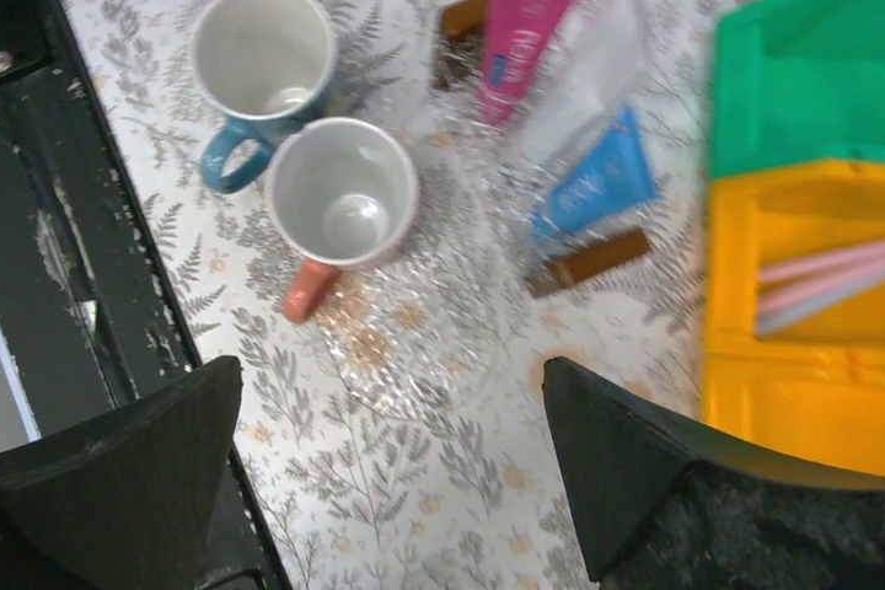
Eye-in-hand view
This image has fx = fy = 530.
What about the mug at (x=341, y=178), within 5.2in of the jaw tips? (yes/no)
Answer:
no
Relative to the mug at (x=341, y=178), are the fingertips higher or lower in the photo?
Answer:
lower
